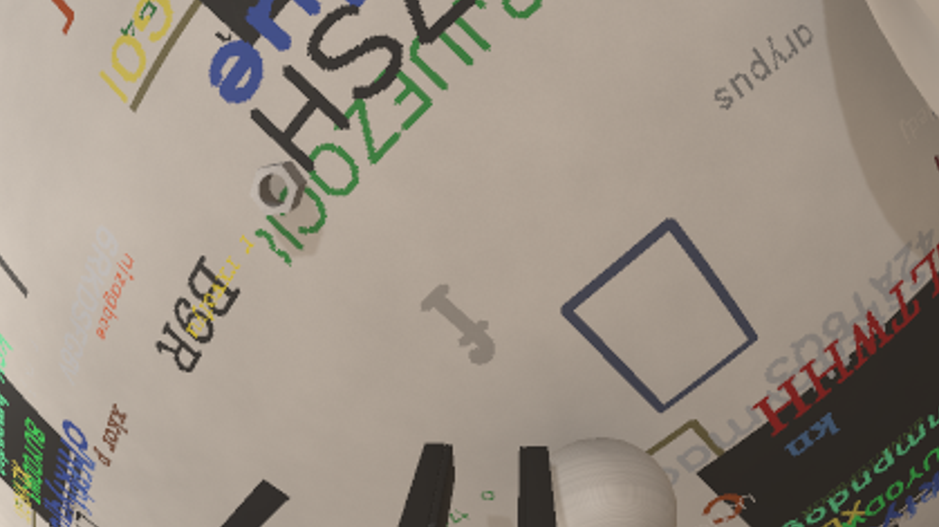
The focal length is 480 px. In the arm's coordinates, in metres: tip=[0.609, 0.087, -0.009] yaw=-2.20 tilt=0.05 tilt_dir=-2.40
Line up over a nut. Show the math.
Nut: at (265, 189)
Going straight down, the gripper lands at: (488, 408)
Offset right in the picture ≈ -0.059 m
Offset up in the picture ≈ 0.073 m
Picture right, in the arm's axes = (cos(yaw), sin(yaw)) = (cos(-2.20), sin(-2.20)) = (-0.589, -0.808)
Picture up, in the arm's axes = (-sin(yaw), cos(yaw)) = (0.808, -0.589)
Move = offset right * picture right + offset up * picture up = -0.059 * (-0.589, -0.808) + 0.073 * (0.808, -0.589) = (0.094, 0.005) m
Target = tip + move = (0.609, 0.087) + (0.094, 0.005) = (0.703, 0.092) m
Length of the move = sqrt(0.094^2 + 0.005^2) = 0.094 m
Lined up before moving (within 0.02 m)? 0.094 >= 0.02, so no
